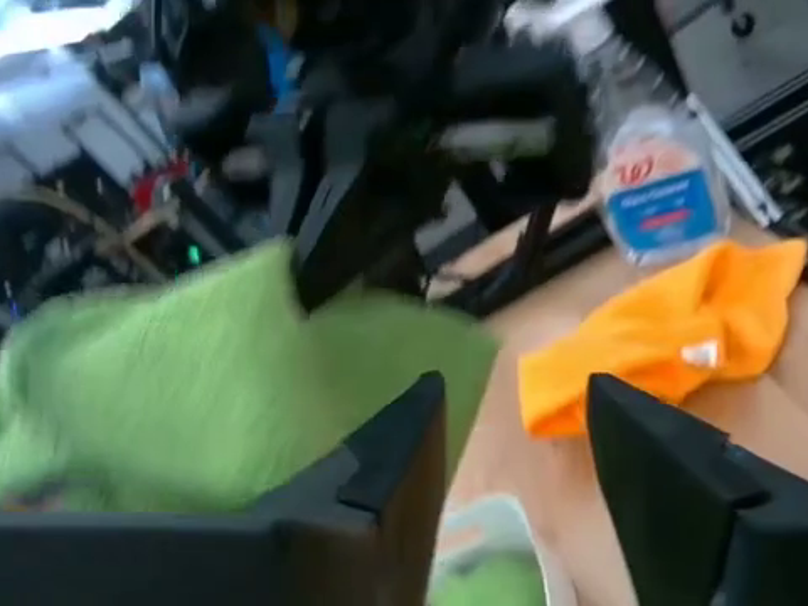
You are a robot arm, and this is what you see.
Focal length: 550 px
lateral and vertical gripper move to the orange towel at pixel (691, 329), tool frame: right: 153 mm, then down: 100 mm
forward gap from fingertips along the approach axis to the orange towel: 289 mm
